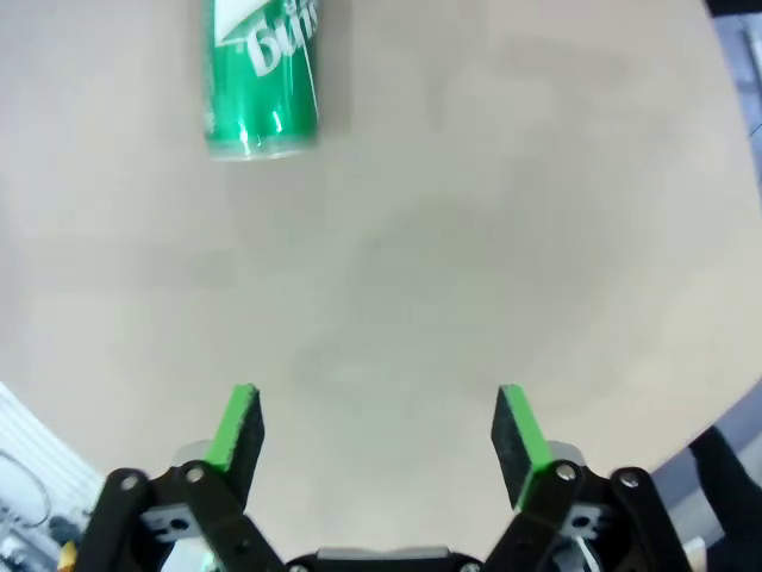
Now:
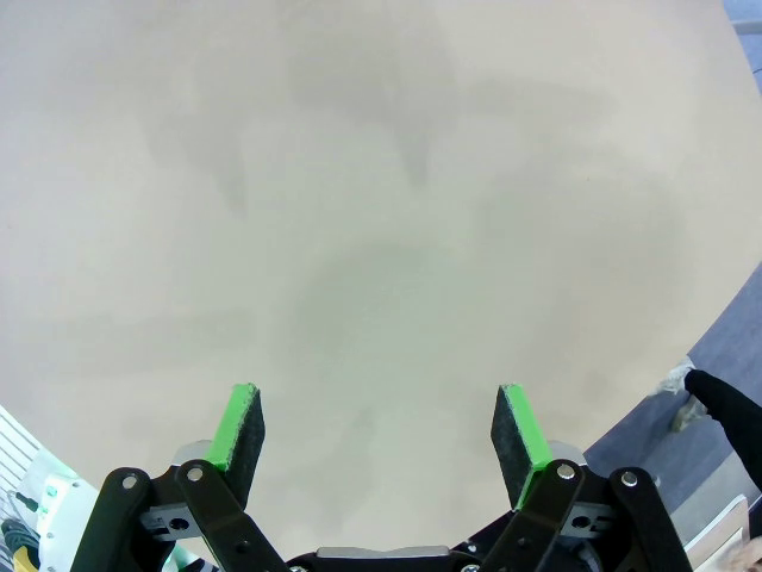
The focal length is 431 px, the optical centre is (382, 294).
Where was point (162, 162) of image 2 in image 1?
[287, 371]
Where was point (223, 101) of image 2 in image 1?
[341, 336]
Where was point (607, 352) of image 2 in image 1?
hidden
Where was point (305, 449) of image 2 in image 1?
[364, 532]
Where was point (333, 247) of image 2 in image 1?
[411, 430]
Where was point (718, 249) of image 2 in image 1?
[695, 411]
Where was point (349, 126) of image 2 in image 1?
[437, 360]
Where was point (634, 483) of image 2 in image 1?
on the gripper
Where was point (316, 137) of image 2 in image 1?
[411, 367]
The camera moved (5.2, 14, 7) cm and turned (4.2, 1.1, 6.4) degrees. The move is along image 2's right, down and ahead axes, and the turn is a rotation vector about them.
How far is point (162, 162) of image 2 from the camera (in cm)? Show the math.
In image 1: (287, 371)
Lens distortion: too large to triangulate
Estimated depth ≈ 19.0 cm
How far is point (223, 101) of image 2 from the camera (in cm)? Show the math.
In image 1: (341, 336)
Lens distortion: too large to triangulate
Estimated depth ≈ 18.5 cm
